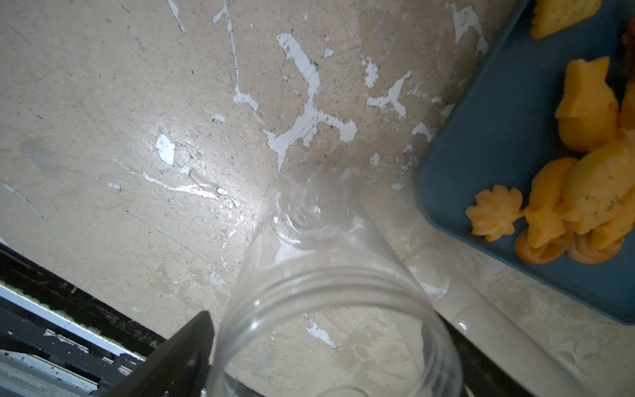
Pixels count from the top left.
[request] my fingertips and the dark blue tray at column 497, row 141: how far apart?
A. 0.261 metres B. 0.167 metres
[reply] B
